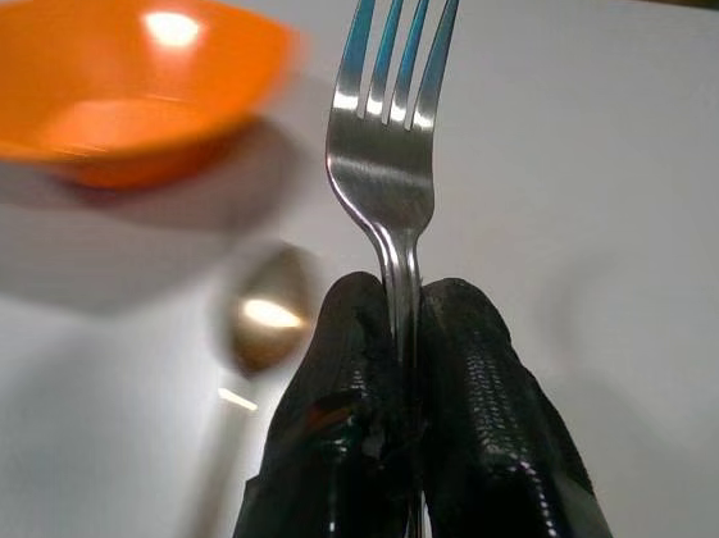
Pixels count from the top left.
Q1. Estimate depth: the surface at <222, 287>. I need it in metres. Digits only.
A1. 0.245

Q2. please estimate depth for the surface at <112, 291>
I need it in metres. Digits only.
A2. 0.237

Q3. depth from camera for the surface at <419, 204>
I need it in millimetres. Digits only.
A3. 114

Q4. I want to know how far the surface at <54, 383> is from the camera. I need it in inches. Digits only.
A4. 8.0

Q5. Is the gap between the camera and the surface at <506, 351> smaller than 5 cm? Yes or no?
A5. no

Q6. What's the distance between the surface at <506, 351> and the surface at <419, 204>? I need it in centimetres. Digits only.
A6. 4.9

